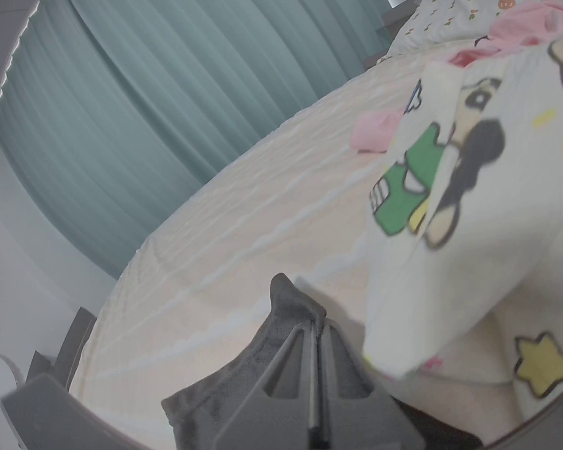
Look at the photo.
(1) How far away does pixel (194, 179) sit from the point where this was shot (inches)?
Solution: The depth is 51.2 in.
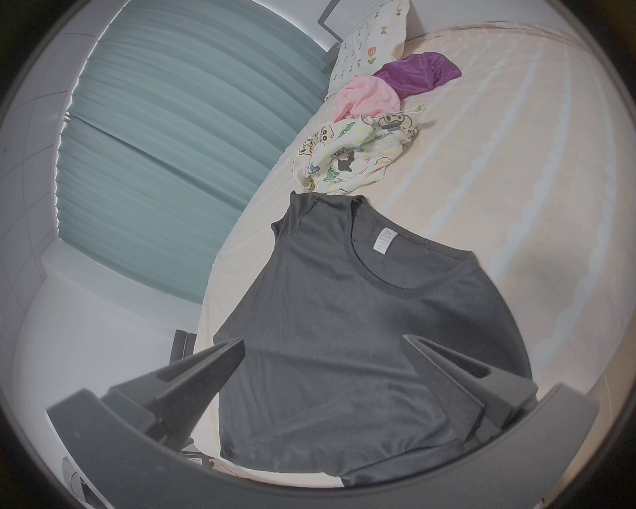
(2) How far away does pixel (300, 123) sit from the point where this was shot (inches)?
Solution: The depth is 50.0 in.
